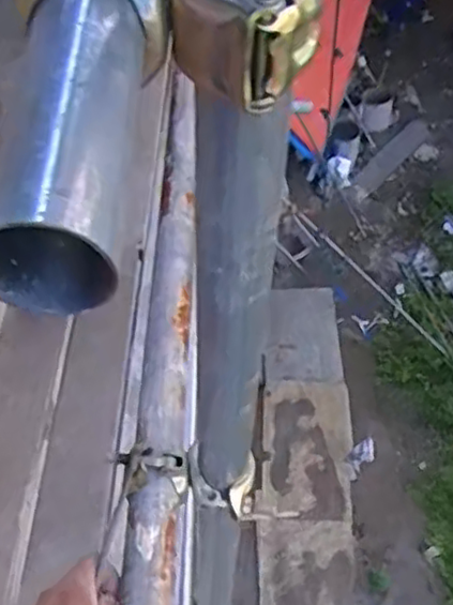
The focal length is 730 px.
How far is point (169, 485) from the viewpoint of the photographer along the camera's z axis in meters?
0.67

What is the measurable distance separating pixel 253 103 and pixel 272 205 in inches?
3.42

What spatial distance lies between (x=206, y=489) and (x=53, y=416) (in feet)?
3.48

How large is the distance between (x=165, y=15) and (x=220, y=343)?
0.773ft

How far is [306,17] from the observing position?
0.988 ft

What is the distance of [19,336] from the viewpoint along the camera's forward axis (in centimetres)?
177.4

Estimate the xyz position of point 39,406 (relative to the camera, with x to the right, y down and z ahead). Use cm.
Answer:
(-43.3, 24.1, 167.9)

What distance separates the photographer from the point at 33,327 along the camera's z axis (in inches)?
70.41

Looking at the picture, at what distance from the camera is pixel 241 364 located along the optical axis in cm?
51.6

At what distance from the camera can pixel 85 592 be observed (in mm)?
585

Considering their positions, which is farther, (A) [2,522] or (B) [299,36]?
(A) [2,522]

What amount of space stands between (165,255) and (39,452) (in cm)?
91.9

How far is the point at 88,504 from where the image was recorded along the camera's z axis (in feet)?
4.88

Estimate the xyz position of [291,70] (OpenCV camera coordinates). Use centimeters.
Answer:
(2.8, -9.9, 31.3)

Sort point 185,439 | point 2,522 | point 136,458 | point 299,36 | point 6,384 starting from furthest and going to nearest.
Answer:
point 6,384 > point 2,522 > point 185,439 > point 136,458 > point 299,36

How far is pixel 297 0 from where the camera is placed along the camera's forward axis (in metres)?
0.29

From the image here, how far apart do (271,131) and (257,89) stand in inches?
1.56

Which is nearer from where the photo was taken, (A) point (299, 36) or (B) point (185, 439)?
(A) point (299, 36)

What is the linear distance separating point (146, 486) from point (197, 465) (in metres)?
0.05

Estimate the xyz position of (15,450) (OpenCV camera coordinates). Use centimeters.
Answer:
(-46.3, 32.5, 159.1)

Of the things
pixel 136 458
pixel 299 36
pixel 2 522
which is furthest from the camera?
pixel 2 522

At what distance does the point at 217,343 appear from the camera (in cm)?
49.4

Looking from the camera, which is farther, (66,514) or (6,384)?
(6,384)
